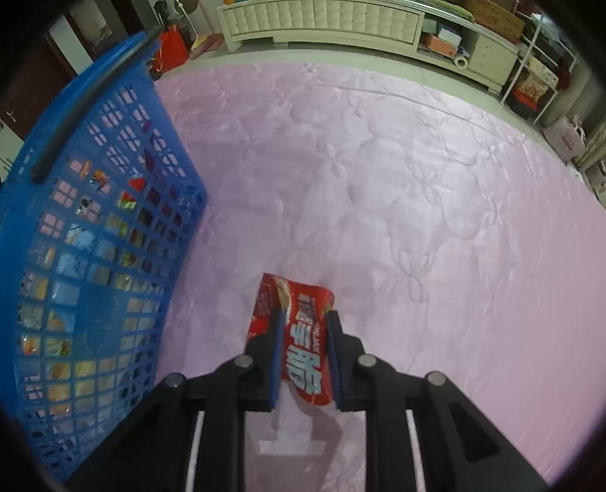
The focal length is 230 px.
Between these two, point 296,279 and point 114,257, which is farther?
point 296,279

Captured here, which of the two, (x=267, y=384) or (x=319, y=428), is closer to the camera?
(x=267, y=384)

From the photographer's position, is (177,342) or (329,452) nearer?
(329,452)

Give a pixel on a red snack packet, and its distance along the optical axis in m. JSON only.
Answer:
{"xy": [299, 336], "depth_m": 0.114}

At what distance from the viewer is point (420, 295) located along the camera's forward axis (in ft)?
0.430

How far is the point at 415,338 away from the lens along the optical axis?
0.124 meters

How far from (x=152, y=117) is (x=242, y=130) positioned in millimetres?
115

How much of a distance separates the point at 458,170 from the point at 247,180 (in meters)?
0.173

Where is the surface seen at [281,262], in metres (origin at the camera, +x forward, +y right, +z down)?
(0.143, -0.014, 0.003)

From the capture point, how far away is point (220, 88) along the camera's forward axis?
204 millimetres

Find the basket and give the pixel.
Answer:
(75, 211)

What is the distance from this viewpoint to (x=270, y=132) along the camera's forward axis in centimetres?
17.5

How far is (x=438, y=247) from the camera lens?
0.138m

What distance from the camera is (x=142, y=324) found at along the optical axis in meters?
0.105

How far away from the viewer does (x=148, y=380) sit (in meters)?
0.114

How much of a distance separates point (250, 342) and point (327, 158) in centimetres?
13.7

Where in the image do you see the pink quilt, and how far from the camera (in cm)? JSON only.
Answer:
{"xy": [398, 189], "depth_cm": 15.2}

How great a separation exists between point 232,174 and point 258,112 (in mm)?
76

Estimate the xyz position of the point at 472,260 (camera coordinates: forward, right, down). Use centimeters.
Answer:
(13.4, 11.9, 0.3)

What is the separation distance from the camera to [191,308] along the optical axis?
139mm
